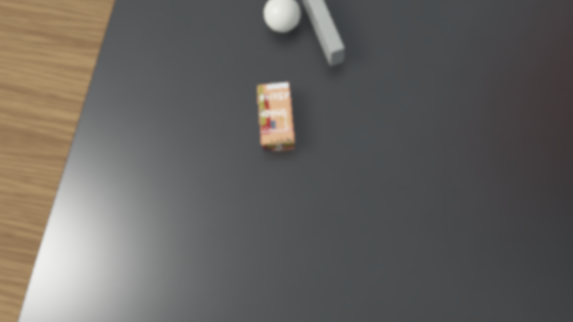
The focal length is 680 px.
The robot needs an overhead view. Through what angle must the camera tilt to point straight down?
18 degrees
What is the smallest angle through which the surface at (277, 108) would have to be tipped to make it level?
0 degrees
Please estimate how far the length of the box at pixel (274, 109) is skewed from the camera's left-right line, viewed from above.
85 degrees
